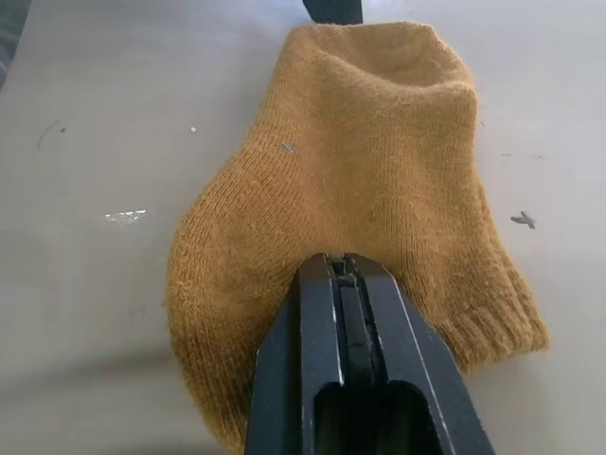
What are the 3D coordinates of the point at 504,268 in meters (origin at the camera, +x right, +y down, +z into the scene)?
(0.051, 0.011, 0.092)

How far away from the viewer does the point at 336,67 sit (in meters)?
0.132

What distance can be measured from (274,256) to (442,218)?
0.156 feet

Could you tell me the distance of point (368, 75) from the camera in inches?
5.24

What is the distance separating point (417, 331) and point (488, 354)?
0.028 m

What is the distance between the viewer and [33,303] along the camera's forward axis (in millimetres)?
96

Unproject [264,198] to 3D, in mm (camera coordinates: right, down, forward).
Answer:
(-9, -7, 100)

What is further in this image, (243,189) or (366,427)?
(243,189)

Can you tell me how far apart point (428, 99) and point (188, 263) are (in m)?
0.089

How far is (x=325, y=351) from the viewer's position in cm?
6.0

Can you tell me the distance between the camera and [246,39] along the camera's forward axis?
0.173 metres

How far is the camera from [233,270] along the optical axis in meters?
0.088

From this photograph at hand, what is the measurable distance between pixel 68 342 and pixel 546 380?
0.115 meters

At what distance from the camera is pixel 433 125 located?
11.5 centimetres

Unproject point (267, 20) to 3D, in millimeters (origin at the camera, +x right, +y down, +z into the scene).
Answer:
(-15, -102, 184)

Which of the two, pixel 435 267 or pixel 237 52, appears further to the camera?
pixel 237 52

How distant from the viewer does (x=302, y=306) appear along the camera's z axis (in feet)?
0.221

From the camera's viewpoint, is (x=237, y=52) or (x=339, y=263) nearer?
(x=339, y=263)

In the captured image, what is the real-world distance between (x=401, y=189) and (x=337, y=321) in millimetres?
53

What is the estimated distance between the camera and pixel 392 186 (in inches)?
4.16

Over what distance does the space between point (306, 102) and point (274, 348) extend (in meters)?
0.086

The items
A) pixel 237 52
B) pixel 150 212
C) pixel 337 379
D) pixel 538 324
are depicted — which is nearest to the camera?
pixel 337 379

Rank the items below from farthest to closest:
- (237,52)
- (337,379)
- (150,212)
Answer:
(237,52) > (150,212) > (337,379)
